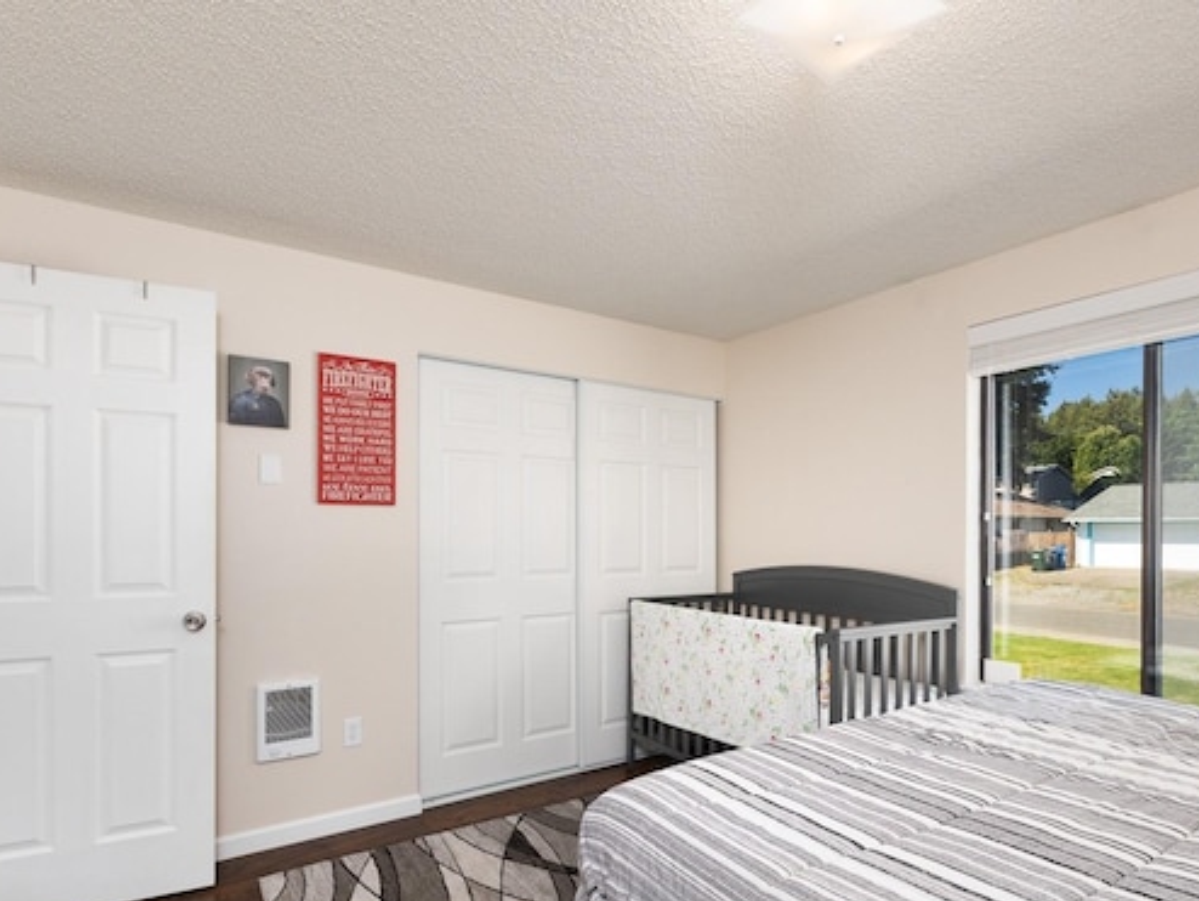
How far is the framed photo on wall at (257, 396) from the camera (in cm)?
266.8
